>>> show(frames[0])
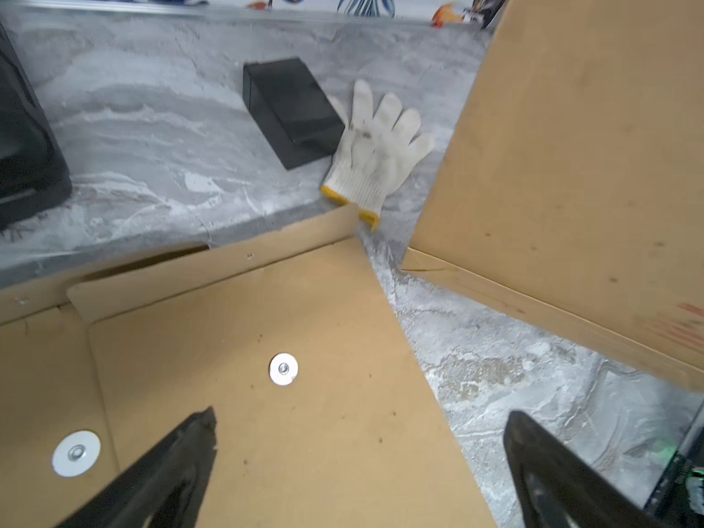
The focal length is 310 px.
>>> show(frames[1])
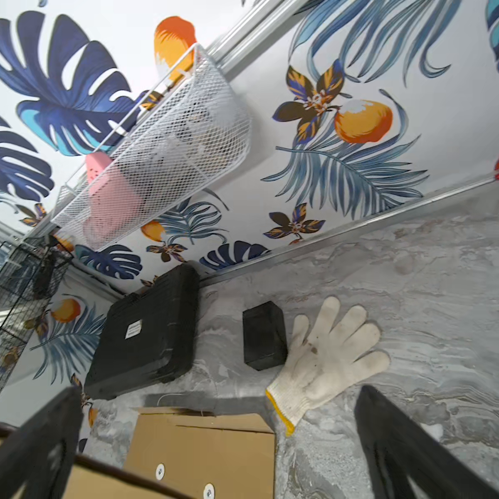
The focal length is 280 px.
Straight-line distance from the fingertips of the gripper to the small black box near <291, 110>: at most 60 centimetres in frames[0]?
yes
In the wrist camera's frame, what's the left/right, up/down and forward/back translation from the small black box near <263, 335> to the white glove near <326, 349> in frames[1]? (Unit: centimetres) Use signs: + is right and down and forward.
[+9.7, +0.7, -5.1]
